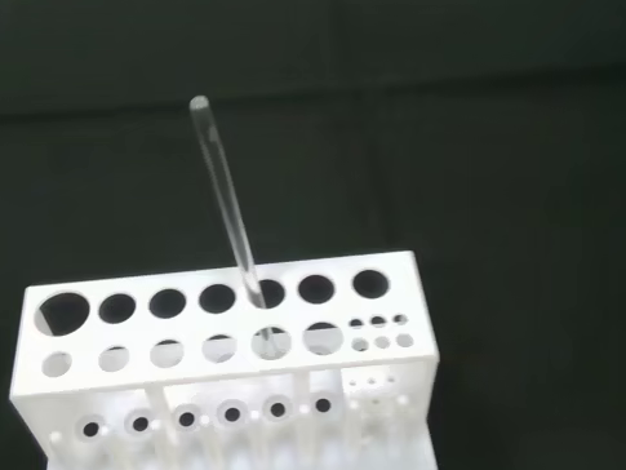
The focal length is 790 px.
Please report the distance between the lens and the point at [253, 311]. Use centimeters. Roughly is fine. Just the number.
44

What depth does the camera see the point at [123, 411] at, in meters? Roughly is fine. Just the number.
0.50

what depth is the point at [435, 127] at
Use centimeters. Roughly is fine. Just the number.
66

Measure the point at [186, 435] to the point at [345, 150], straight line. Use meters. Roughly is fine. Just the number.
0.27

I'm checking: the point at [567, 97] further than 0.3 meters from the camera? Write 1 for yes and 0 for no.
1

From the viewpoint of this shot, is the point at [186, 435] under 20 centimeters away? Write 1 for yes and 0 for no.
0

